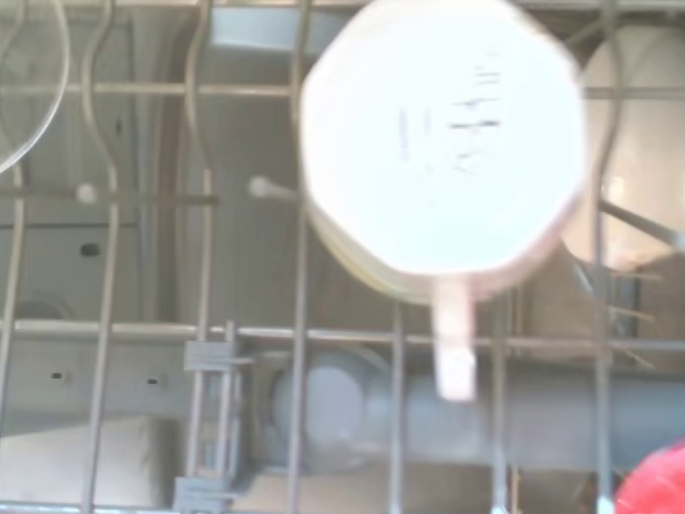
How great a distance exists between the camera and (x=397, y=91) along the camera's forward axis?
6.88 inches

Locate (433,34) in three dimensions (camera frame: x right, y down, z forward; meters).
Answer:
(0.020, -0.048, 0.174)

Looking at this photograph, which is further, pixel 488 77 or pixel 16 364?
pixel 16 364

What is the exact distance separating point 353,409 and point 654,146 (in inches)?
11.13

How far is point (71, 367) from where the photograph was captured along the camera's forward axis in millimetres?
299

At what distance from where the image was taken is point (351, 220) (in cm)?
17.7

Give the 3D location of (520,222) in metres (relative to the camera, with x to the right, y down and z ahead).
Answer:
(0.038, -0.008, 0.173)

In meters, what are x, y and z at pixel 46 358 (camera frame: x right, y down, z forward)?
(-0.109, 0.038, 0.300)

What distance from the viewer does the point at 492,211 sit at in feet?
0.568

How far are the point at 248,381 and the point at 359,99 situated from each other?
0.131 meters

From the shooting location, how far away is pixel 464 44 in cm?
17.4

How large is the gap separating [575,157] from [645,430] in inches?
4.88

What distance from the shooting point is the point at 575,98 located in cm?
17.2

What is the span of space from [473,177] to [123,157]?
10.72 inches

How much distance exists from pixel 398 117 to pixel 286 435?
139mm

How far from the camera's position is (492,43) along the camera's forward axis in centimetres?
17.3

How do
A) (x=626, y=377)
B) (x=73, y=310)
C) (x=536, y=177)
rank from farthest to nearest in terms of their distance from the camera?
(x=73, y=310) > (x=626, y=377) > (x=536, y=177)

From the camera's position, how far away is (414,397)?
0.882ft

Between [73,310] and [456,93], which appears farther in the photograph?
[73,310]

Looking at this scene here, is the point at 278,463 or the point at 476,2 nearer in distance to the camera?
the point at 476,2

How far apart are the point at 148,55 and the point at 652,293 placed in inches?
13.51

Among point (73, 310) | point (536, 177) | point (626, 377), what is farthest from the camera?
point (73, 310)

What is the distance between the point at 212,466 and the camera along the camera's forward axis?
0.885 ft
